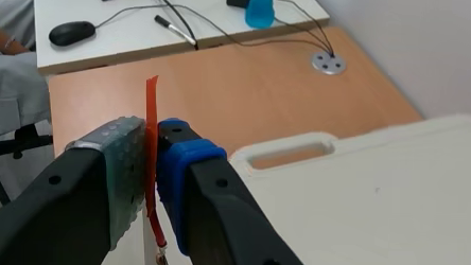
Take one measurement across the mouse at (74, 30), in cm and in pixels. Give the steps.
True span ≈ 9.9 cm
Edge pixels: (50, 41), (91, 24)
Span in the image = √((91 - 50)² + (41 - 24)²) = 44 px
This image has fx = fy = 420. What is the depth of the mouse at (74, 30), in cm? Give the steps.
Distance from the camera = focal length × true span / span in the image = 420 × 9.9 / 44 = 94.5 cm
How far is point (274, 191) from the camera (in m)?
0.440
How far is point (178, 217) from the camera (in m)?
0.106
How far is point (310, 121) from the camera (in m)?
0.785
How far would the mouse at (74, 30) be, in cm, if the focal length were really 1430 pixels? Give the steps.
Distance from the camera = focal length × true span / span in the image = 1430 × 9.9 / 44 = 321.8 cm
